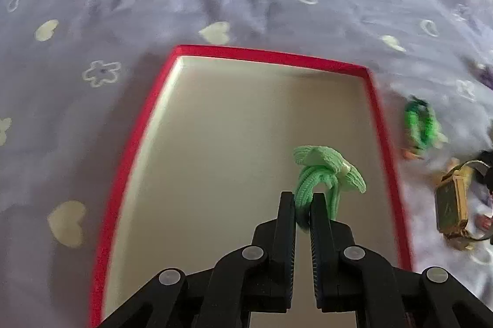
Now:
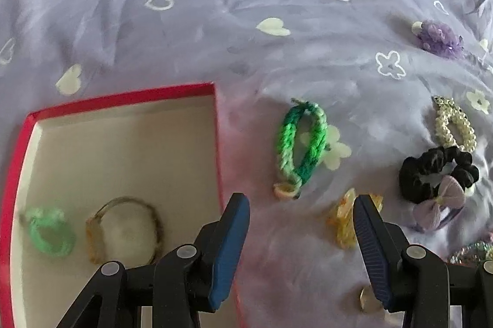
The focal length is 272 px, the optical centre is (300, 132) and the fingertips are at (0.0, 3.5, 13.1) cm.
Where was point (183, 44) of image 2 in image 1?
[328, 35]
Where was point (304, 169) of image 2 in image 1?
[425, 142]
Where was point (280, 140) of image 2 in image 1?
[407, 120]
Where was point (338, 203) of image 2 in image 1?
[443, 171]
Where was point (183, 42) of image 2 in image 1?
[328, 34]
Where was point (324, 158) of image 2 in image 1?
[432, 140]
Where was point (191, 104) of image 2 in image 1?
[340, 80]
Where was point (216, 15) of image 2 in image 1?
[350, 21]
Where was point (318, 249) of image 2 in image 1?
[432, 198]
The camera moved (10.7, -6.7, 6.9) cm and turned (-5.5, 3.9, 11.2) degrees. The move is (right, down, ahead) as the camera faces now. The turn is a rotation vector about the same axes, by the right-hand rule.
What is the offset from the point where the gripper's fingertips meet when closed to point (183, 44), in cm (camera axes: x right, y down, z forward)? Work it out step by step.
In image 1: (328, 35)
Lens distortion: too large to triangulate
Estimated depth ≈ 24.9 cm
Right of the camera ≈ -12.1 cm
Down from the camera ≈ -9.1 cm
Offset = (right, down, depth) - fingertips = (-12.1, -9.1, 24.9) - (0.0, 3.5, 13.1) = (-12.1, -12.6, 11.8) cm
Between the fingers? no
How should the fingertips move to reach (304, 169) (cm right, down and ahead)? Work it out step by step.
In image 1: (425, 142)
Lens distortion: too large to triangulate
Estimated depth ≈ 20.5 cm
Right of the camera = (x - centre x) · depth / focal length = (304 - 300) · 20.5 / 272 = 0.3 cm
Down from the camera = (y - centre y) · depth / focal length = (169 - 132) · 20.5 / 272 = 2.8 cm
Offset = (right, down, depth) - fingertips = (0.3, 2.8, 20.5) - (0.0, 3.5, 13.1) = (0.3, -0.7, 7.4) cm
Between the fingers? no
